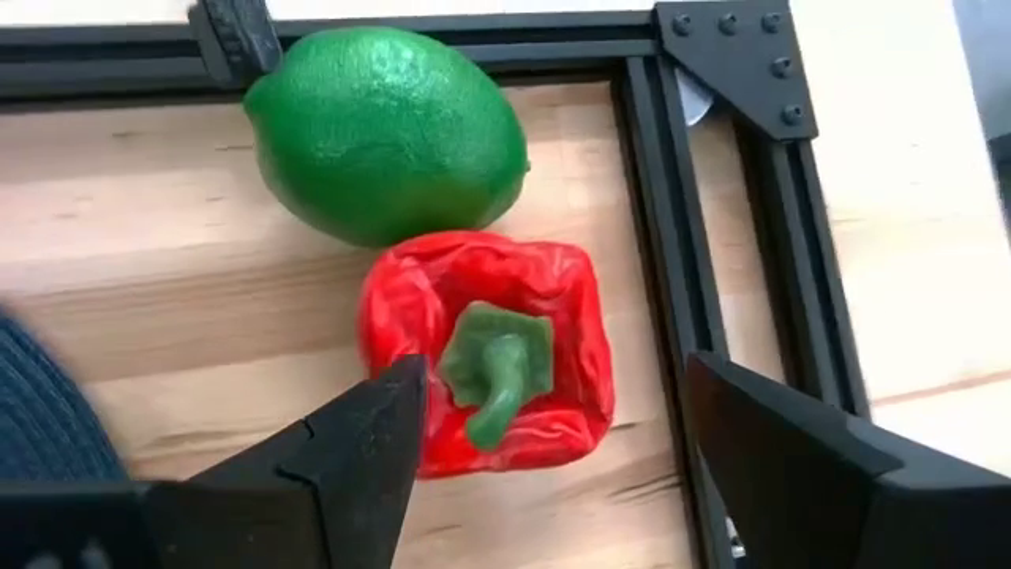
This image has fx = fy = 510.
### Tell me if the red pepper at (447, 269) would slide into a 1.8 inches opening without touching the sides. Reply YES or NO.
NO.

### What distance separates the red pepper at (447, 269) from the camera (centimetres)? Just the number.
13.2

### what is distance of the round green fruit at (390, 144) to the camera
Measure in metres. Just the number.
0.144

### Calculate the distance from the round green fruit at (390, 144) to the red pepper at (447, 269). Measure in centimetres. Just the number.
4.2

